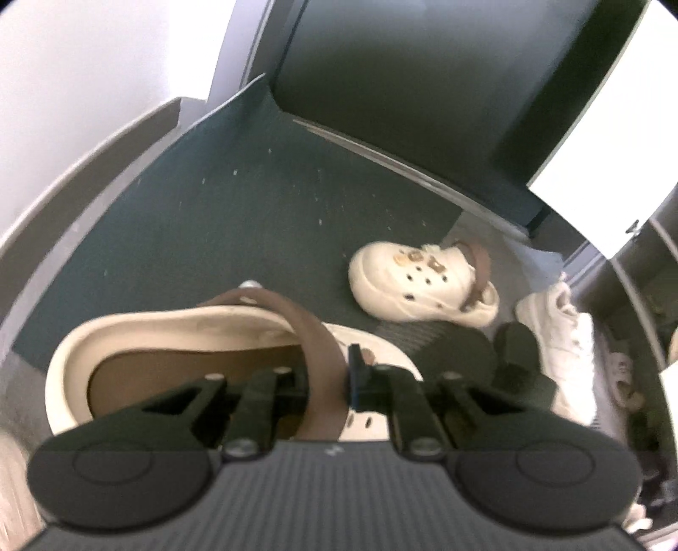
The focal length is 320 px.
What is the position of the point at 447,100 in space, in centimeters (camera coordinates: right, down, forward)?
(26.8, -43.0, 63.0)

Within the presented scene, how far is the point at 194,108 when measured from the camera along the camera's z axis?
491 millimetres

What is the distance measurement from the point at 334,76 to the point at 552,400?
76.5 cm

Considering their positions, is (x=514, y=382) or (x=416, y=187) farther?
(x=416, y=187)

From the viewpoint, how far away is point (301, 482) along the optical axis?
0.169ft

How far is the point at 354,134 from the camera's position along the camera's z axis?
72.9 centimetres

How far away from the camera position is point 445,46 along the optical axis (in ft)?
1.752

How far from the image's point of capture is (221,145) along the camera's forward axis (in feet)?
1.600

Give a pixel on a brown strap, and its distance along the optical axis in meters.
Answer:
(316, 360), 0.116 meters

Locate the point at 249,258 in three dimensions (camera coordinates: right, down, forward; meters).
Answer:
(-0.106, -0.028, 0.382)

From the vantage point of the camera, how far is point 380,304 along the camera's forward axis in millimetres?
384

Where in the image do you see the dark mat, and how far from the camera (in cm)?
(191, 212), 38.6 cm

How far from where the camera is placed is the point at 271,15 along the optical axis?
391 millimetres

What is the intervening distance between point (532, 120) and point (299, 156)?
0.600 metres

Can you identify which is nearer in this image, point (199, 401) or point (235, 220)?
point (199, 401)

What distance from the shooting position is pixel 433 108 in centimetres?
65.1

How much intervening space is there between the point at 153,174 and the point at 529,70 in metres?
0.827

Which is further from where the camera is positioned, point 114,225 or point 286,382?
point 114,225

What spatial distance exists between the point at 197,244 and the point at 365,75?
21.77 inches
